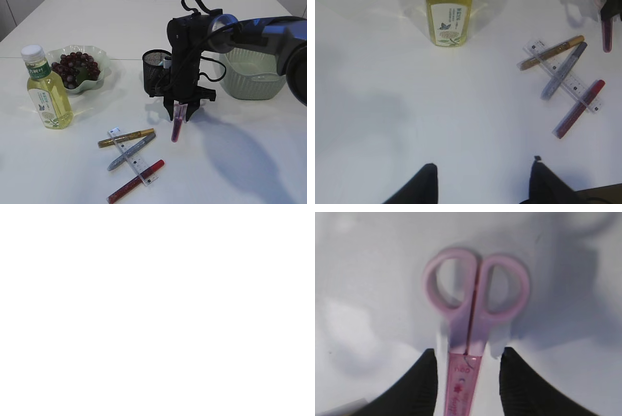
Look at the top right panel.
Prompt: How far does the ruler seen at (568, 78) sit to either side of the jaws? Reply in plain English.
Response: Centering the tool tip on the ruler seen at (568, 78) calls for a sideways translation of 15.3cm to the right.

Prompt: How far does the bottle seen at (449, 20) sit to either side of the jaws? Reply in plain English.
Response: Centering the tool tip on the bottle seen at (449, 20) calls for a sideways translation of 4.4cm to the left.

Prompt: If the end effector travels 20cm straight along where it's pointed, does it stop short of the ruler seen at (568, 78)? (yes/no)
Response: yes

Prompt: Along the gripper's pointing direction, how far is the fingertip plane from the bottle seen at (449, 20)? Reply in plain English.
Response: The axial distance from the jaws to the bottle seen at (449, 20) is 25.9cm.

